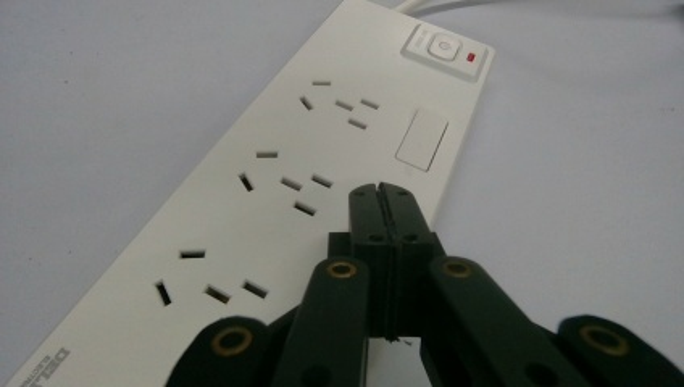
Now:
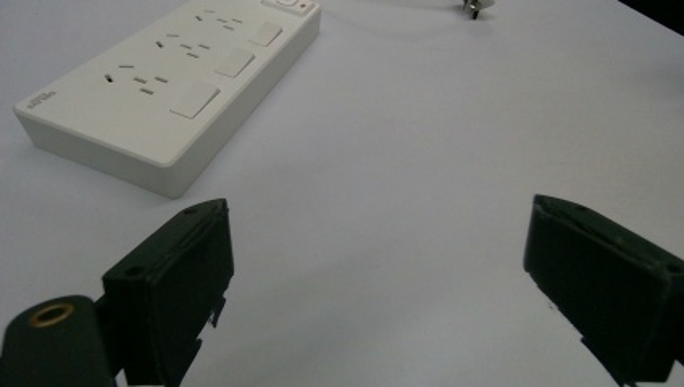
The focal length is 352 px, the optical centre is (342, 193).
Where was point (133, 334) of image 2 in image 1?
on the gripper
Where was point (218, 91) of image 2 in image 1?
hidden
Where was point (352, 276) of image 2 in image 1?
out of view
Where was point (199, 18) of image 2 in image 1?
[306, 103]
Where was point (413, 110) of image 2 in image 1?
[671, 268]
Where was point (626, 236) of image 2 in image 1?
on the gripper
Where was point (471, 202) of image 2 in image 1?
out of view
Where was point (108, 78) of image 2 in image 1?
[163, 290]
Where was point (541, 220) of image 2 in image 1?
on the gripper
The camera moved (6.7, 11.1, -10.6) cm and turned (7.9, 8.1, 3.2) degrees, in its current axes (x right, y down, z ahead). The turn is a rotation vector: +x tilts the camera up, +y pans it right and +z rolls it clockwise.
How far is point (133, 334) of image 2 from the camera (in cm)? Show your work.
Same point in image 1: it moves with the camera, so can't triangulate
Depth by eye ≈ 6.1 cm
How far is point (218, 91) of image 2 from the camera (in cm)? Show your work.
Same point in image 1: hidden, so can't triangulate
Depth by eye ≈ 20.3 cm
